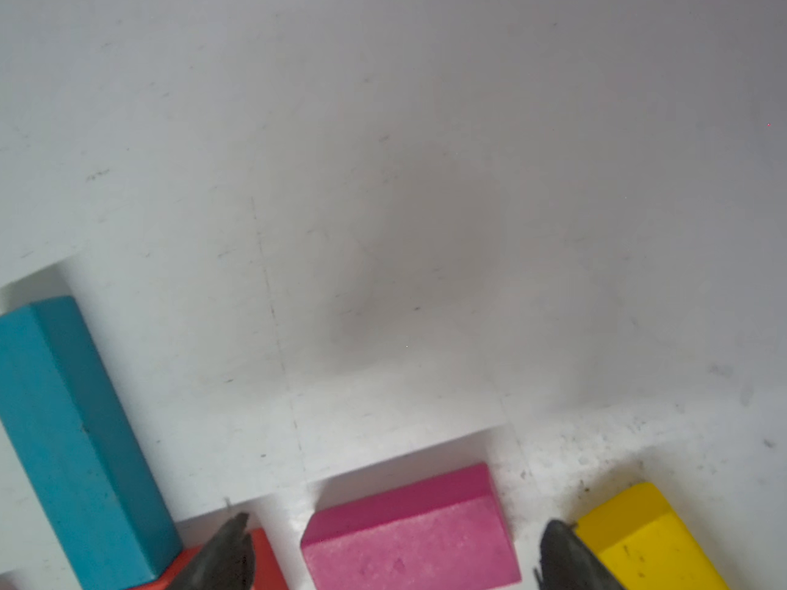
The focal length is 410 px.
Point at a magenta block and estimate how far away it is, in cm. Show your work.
Position in the image: (410, 548)
Endpoints: (311, 578), (505, 520)
Size in pixels = sqrt((505 - 311)^2 + (578 - 520)^2) = 202 px
Actual size: about 5.9 cm
Distance from the camera = focal length * actual size / size in pixels = 410 * 5.9 / 202 = 12.0 cm
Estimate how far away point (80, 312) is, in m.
0.130
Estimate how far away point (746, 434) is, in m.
0.115
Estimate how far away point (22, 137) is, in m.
0.124
